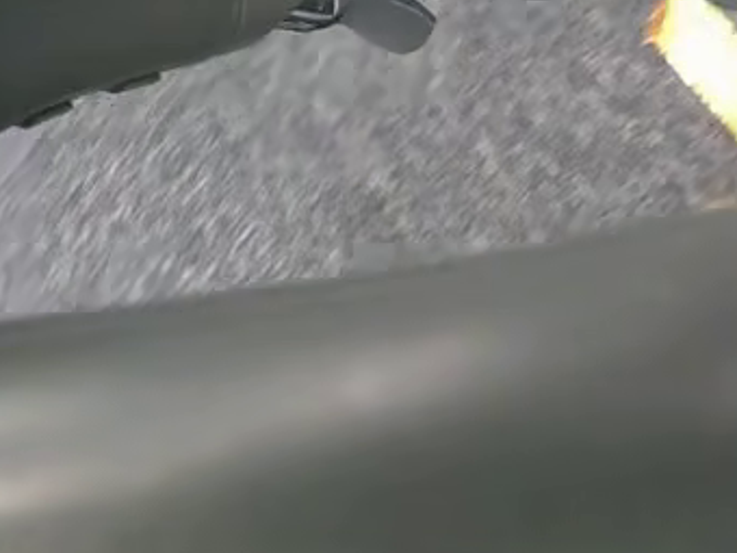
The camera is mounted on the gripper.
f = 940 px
Behind the point at [625, 122], at a greater camera distance, sits the point at [369, 96], by 89 millimeters.
How much farther the point at [152, 135] is than the point at [636, 168] from the camera: 184 millimeters.
Of the two, the point at [98, 198] and the point at [644, 68], the one nearest the camera is the point at [644, 68].
From the point at [98, 198] to the point at [369, 96] it is 239 millimeters.
From the viewpoint of this photo, the point at [1, 213] is 788 millimeters away.
